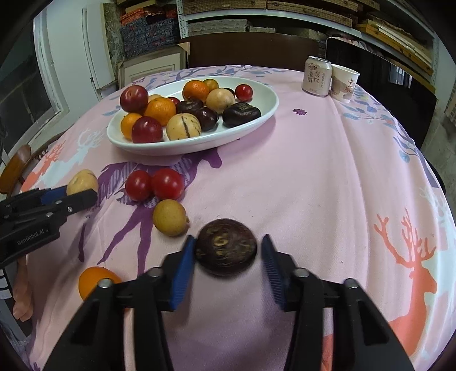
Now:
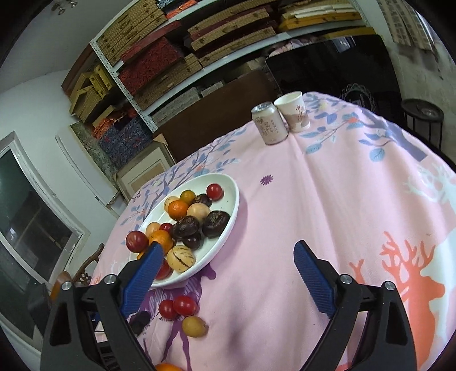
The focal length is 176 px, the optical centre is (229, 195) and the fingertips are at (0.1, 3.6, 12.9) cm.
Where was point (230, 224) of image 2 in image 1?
[258, 122]
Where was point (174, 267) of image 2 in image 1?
[172, 135]
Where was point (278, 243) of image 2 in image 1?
[306, 162]
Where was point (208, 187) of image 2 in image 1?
[240, 85]
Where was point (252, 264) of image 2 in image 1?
[272, 169]
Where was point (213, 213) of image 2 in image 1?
[243, 104]
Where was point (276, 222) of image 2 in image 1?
[306, 146]
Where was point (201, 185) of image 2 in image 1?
[229, 83]
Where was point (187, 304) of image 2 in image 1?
[173, 182]
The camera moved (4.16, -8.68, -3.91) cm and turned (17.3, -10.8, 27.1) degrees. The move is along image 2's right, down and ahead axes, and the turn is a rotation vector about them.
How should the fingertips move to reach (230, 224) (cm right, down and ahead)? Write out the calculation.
Match in image 1: (258, 122)
Lens distortion: too large to triangulate
Depth by eye: about 22.4 cm
Right of the camera = (x - centre x) * depth / focal length = (230 - 229) * 22.4 / 176 = 0.1 cm
Down from the camera = (y - centre y) * depth / focal length = (224 - 195) * 22.4 / 176 = 3.7 cm
Offset = (right, down, depth) - fingertips = (0.1, 3.7, 22.4) - (0.1, 3.6, 12.9) = (0.0, 0.1, 9.5) cm
Between the fingers? no
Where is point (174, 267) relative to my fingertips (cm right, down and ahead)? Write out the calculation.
Match in image 1: (172, 135)
Lens distortion: too large to triangulate
Depth by eye: about 22.6 cm
Right of the camera: about -7.8 cm
Down from the camera: about 10.3 cm
Offset = (right, down, depth) - fingertips = (-7.8, 10.3, 22.6) - (0.1, 3.6, 12.9) = (-7.9, 6.7, 9.7) cm
Between the fingers? no
